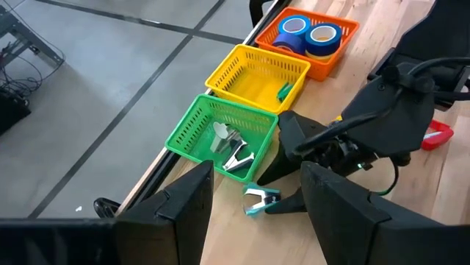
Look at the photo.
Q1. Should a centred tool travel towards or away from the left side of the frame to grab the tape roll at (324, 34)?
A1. away from

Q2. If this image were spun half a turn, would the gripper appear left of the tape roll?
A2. no

